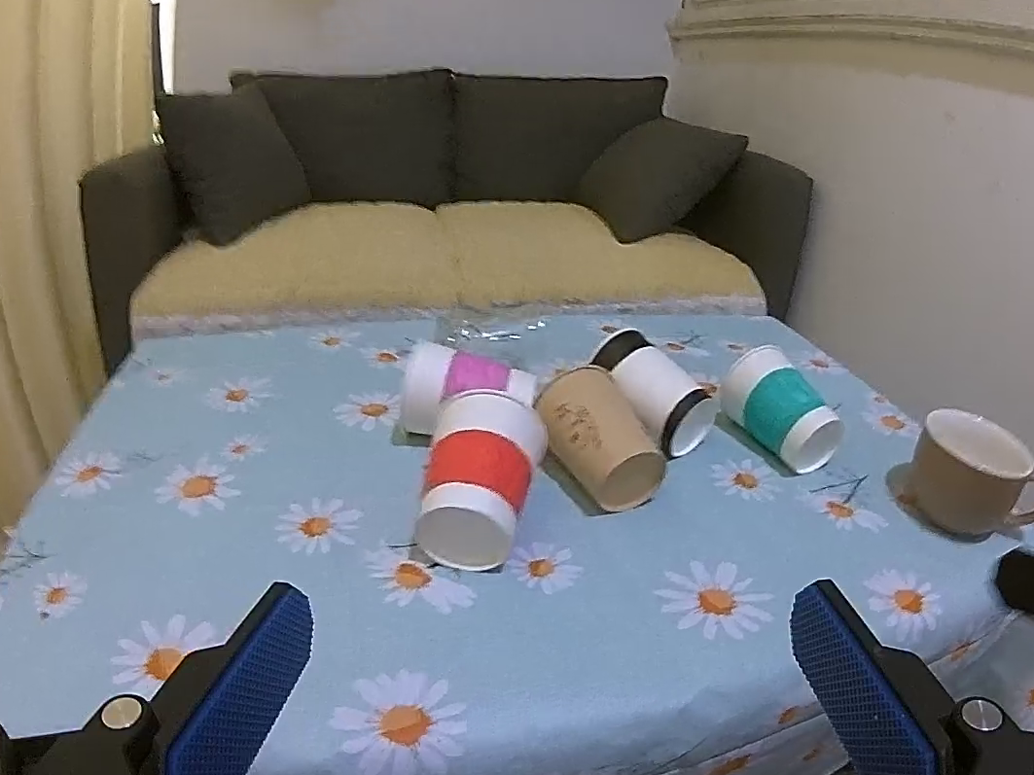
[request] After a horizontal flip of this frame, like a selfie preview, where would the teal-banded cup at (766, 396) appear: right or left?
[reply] Left.
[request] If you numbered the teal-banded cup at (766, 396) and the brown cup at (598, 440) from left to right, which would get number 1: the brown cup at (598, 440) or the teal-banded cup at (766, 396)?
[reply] The brown cup.
